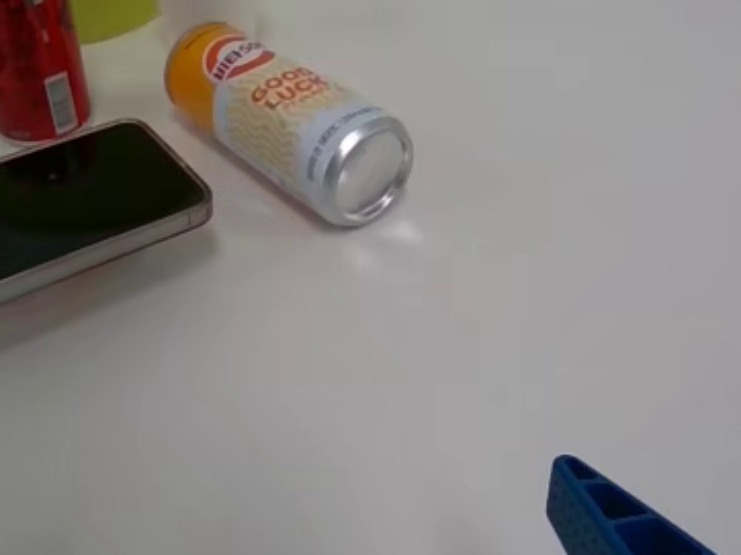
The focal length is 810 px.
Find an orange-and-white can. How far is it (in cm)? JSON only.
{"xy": [326, 146], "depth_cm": 33.1}
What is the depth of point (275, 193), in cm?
38.5
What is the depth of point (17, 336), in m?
0.32
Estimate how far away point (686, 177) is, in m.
0.38
